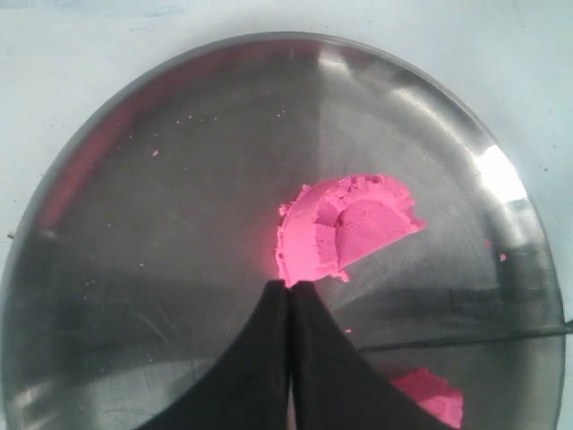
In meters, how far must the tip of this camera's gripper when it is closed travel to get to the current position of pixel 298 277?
0.074

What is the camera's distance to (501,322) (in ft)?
0.803

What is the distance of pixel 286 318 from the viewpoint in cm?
9.3

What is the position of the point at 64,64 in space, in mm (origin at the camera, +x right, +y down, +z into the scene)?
(-95, -56, 192)

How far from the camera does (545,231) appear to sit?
268 millimetres

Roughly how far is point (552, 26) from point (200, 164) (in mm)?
269

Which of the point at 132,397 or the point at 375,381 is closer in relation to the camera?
the point at 375,381

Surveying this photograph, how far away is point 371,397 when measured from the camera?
0.219 feet

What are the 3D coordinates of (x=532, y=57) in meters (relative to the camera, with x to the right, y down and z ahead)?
(0.163, -0.091, 0.294)

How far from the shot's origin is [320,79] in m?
0.222

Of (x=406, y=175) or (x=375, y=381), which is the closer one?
(x=375, y=381)

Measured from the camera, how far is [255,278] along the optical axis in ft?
0.664

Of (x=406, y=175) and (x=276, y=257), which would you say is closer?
(x=276, y=257)

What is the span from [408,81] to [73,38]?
0.164 meters

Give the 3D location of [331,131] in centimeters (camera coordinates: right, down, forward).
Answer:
(2.4, -3.3, 22.9)

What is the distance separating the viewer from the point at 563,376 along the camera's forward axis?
24.3 centimetres

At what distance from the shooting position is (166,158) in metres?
0.188

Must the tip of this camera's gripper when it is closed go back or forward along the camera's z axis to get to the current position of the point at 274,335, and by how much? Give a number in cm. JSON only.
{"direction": "back", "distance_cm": 3.3}

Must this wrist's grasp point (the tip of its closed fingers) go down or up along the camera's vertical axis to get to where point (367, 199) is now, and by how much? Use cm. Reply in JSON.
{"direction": "up", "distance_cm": 3.0}

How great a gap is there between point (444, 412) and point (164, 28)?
0.706ft

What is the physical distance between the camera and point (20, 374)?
0.164m

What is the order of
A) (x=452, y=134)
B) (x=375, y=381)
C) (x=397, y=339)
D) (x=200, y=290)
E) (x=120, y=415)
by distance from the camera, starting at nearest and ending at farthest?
1. (x=375, y=381)
2. (x=120, y=415)
3. (x=200, y=290)
4. (x=397, y=339)
5. (x=452, y=134)

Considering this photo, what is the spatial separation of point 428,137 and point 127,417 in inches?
7.78

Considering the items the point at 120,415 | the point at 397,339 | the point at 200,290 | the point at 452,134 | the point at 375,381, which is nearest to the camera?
the point at 375,381

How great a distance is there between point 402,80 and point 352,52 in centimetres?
3.3

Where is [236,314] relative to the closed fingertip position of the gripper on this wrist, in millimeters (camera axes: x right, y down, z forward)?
(-23, 21, 77)

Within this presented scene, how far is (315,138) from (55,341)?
14.4 cm
